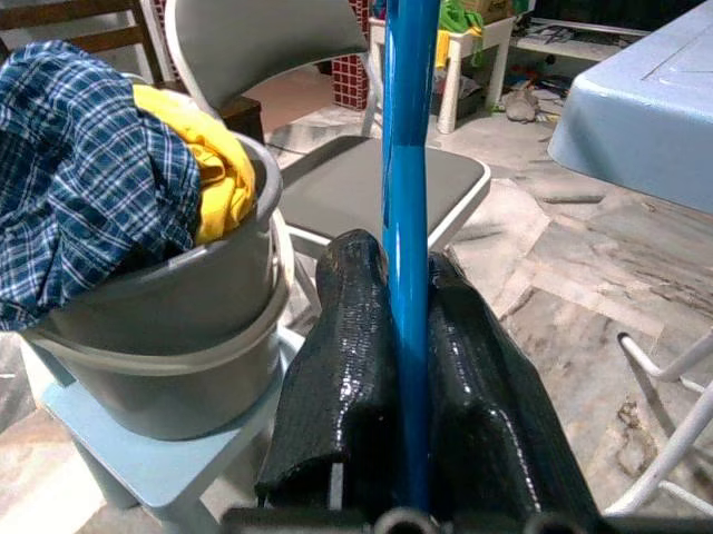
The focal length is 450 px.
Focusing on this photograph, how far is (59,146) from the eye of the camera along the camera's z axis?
0.365 metres

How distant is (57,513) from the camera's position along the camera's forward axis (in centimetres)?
80.2

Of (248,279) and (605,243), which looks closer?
(248,279)

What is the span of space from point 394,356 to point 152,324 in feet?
1.272

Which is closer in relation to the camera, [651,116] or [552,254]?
[651,116]

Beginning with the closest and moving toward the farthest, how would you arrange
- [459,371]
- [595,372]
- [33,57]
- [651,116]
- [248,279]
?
[459,371], [651,116], [33,57], [248,279], [595,372]

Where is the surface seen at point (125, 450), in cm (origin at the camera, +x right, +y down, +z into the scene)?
(-30.2, 24.6, 59.3)

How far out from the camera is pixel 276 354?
2.069 feet

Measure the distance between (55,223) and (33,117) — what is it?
87 millimetres

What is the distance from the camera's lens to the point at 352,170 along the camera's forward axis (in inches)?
35.57

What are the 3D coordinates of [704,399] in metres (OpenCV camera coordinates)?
(0.506, 0.198, 0.653)

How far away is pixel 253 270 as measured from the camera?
465 millimetres

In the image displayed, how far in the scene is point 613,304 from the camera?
45.56 inches

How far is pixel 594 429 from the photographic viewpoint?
903 mm

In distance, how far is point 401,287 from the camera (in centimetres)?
7.1

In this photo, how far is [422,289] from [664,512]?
0.991 meters

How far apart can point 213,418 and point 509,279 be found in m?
0.906

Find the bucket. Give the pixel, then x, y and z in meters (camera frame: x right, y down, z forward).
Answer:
(166, 355), at (-0.180, 0.088, 0.431)
